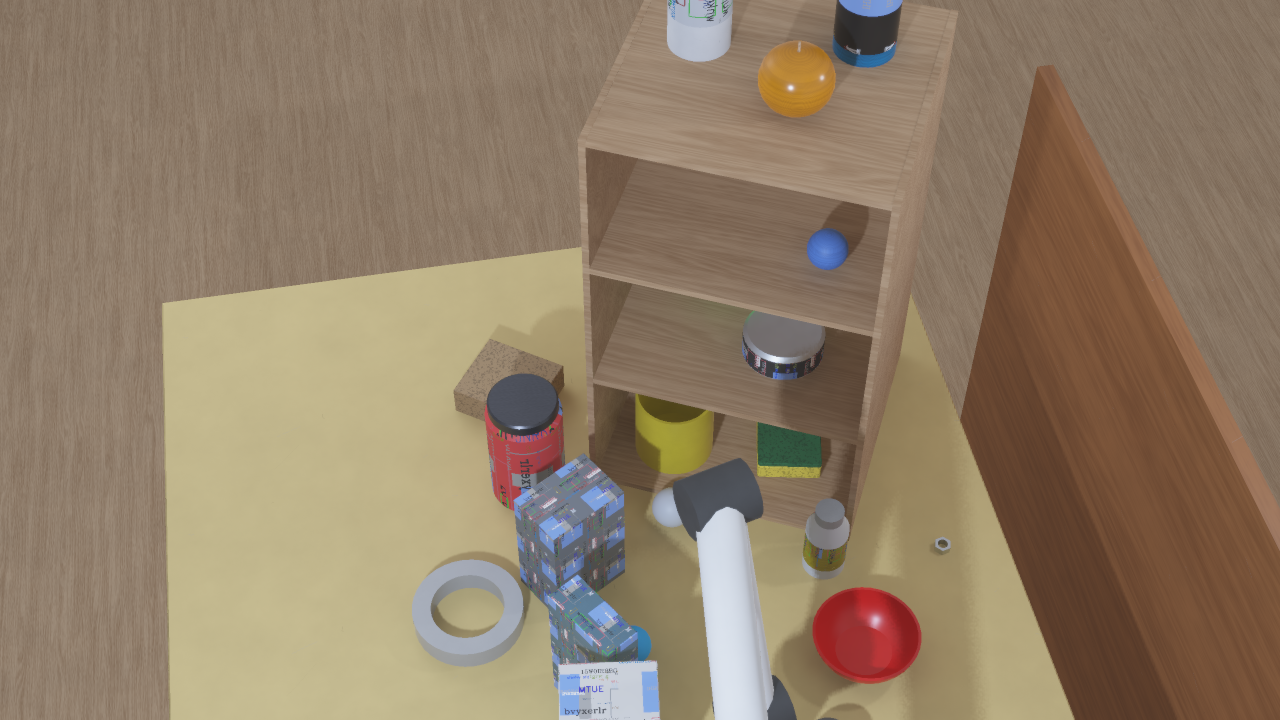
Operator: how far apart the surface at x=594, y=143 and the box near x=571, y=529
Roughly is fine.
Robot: 0.4 metres
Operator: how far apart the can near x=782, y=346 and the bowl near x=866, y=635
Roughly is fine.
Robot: 0.3 metres
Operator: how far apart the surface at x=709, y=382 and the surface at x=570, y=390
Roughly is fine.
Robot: 0.3 metres
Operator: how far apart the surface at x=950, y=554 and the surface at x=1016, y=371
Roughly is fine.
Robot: 0.5 metres
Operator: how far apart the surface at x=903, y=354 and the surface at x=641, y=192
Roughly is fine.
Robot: 0.5 metres
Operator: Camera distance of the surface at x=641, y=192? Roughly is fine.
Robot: 1.8 metres
